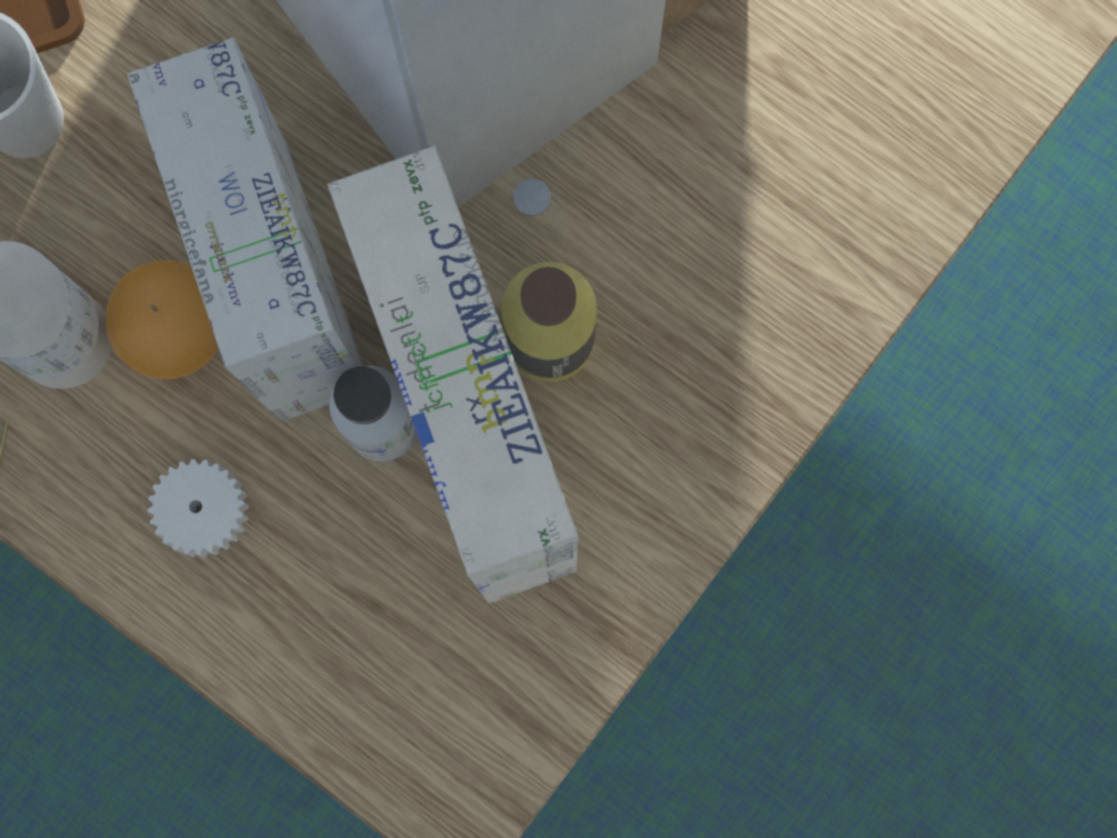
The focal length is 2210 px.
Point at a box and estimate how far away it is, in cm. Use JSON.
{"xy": [457, 374], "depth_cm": 103.7}
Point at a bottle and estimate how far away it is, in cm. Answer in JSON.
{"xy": [549, 320], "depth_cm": 117.6}
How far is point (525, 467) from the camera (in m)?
1.031
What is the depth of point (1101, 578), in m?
1.934
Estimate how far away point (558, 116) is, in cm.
129.3
